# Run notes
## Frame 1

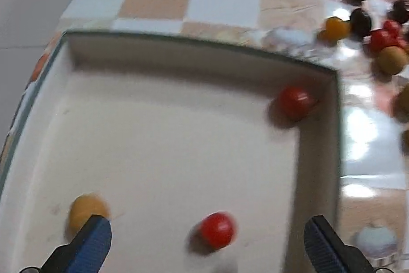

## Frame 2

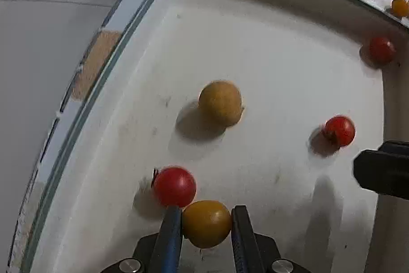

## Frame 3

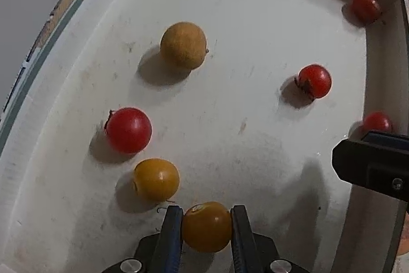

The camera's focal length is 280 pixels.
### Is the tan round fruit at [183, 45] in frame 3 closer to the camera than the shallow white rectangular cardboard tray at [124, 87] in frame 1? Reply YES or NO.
YES.

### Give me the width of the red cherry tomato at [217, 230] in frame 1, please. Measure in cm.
2.2 cm.

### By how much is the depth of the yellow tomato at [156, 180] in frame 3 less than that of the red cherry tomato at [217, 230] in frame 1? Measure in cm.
2.4 cm.

